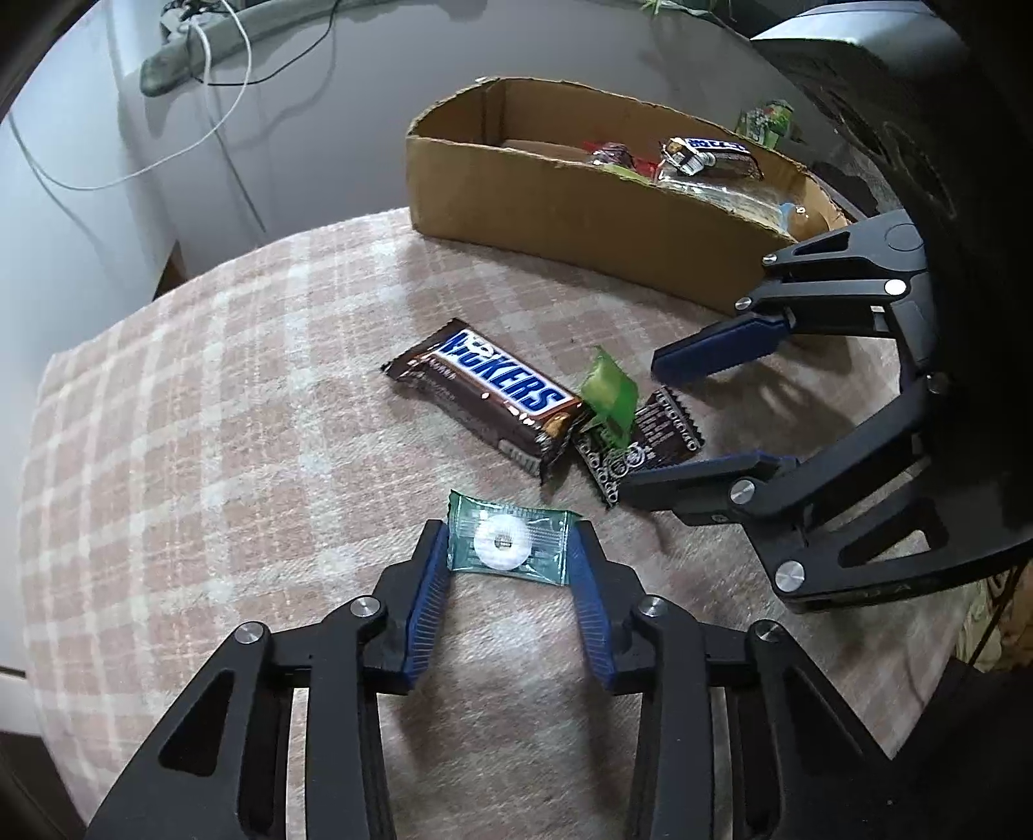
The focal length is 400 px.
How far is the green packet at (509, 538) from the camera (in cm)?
13.0
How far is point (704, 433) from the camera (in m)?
0.152
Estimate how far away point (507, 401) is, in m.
0.129
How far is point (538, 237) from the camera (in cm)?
17.9
